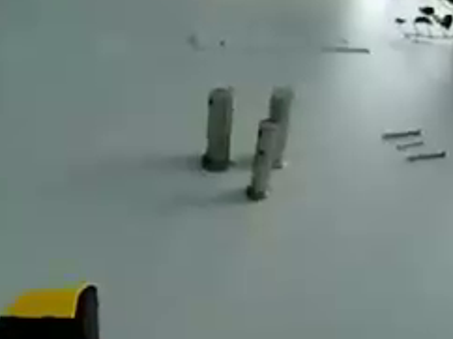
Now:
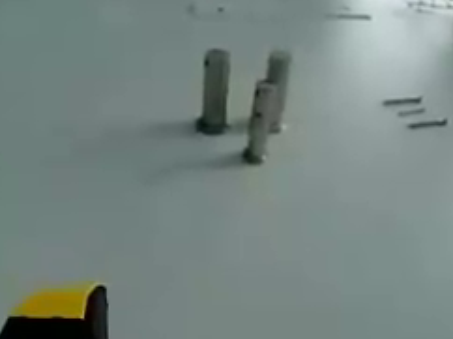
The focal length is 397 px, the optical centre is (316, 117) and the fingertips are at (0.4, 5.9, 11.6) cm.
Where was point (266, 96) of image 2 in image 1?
[269, 135]
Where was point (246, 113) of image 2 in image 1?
[249, 150]
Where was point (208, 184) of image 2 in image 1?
[212, 219]
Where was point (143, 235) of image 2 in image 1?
[146, 265]
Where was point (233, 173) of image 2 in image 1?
[236, 209]
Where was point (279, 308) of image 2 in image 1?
[282, 337]
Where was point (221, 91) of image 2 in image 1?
[225, 128]
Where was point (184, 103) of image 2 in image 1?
[187, 139]
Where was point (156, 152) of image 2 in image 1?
[158, 186]
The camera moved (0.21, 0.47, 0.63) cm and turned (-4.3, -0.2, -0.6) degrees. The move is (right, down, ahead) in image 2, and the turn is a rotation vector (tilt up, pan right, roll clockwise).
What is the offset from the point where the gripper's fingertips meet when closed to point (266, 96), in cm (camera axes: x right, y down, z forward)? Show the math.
Same point in image 1: (269, 135)
Lens distortion: small
Without the rotation = (269, 135) rotated by (4.3, 0.2, 0.6) degrees = (270, 105)
Shift in y = 105 - 96 = 9 px, too small to triangulate
Estimated depth: about 26.0 cm
Right of the camera = (x - centre x) * depth / focal length = (266 - 316) * 26.0 / 397 = -3.3 cm
Down from the camera = (y - centre y) * depth / focal length = (96 - 117) * 26.0 / 397 = -1.4 cm
From the fingertips = (right, down, depth) - fingertips = (-3.3, -1.4, 26.0) - (0.4, 5.9, 11.6) = (-3.7, -7.3, 14.4) cm
Between the fingers? no
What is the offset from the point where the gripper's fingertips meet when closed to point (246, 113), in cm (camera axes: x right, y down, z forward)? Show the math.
Same point in image 1: (249, 150)
Lens distortion: small
Without the rotation = (249, 150) rotated by (4.3, 0.2, 0.6) degrees = (250, 119)
Shift in y = 119 - 113 = 6 px, too small to triangulate
Estimated depth: about 34.1 cm
Right of the camera = (x - centre x) * depth / focal length = (246 - 316) * 34.1 / 397 = -6.0 cm
Down from the camera = (y - centre y) * depth / focal length = (113 - 117) * 34.1 / 397 = -0.3 cm
From the fingertips = (right, down, depth) - fingertips = (-6.0, -0.3, 34.1) - (0.4, 5.9, 11.6) = (-6.4, -6.2, 22.5) cm
Between the fingers? no
